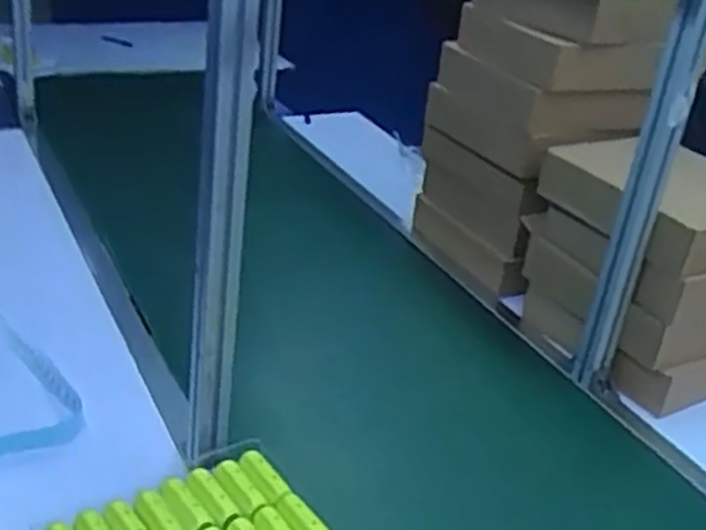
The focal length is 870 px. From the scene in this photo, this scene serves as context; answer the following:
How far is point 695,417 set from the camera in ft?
4.682

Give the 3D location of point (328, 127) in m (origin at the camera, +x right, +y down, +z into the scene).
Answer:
(-0.073, -0.412, 2.606)

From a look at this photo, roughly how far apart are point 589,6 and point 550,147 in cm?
27.3

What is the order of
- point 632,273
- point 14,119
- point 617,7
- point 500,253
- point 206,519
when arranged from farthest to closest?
point 14,119, point 500,253, point 617,7, point 632,273, point 206,519

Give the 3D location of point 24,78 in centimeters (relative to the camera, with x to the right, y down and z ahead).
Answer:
(-83.1, -47.2, 218.8)

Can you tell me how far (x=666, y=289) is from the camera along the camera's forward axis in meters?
1.326

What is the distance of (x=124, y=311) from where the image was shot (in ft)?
4.823

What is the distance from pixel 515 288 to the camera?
1681 mm

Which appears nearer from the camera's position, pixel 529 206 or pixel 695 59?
pixel 695 59

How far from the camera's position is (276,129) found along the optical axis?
256.6 centimetres

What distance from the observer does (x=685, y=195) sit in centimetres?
147.3

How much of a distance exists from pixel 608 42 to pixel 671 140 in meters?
0.365

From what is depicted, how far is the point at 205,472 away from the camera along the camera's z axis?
978mm

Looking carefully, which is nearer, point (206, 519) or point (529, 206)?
point (206, 519)

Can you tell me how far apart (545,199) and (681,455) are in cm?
49.2

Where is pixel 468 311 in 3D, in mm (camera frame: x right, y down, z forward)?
(233, 94, 1768)

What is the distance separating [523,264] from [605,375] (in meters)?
0.280

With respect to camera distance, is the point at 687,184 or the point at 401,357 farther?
the point at 401,357

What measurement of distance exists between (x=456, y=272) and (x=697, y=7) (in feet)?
2.552

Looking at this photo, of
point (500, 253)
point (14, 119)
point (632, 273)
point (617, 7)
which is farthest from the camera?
point (14, 119)

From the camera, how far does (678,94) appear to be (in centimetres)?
125.1

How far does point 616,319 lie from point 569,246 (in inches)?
6.59

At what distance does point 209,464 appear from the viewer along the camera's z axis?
1018mm
